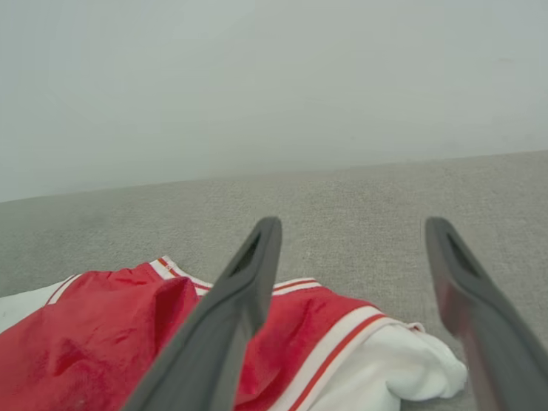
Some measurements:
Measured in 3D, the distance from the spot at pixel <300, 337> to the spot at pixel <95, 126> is 667 millimetres.
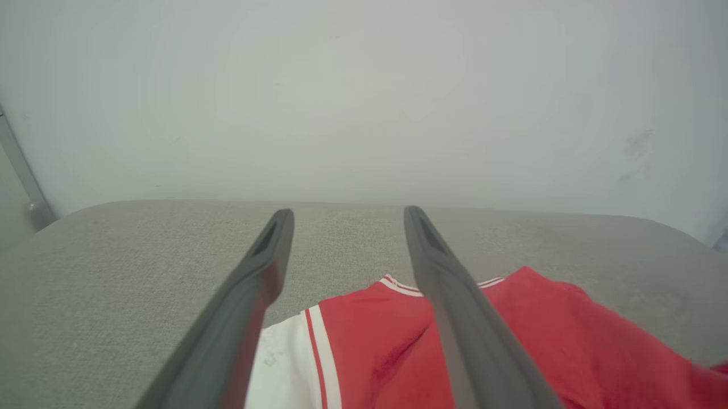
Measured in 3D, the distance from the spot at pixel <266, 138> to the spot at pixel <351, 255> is 359 millimetres.
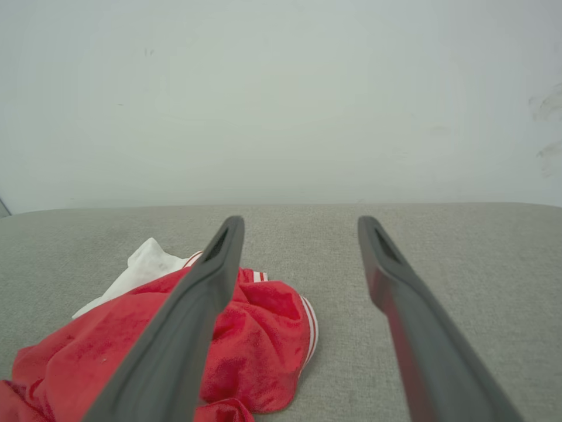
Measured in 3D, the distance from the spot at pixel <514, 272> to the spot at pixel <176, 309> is 344 millimetres.
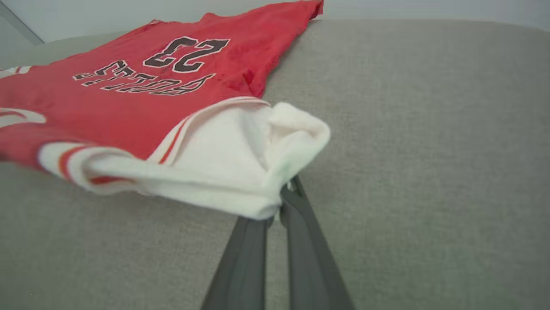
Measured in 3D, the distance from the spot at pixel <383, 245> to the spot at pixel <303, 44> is 248 millimetres.
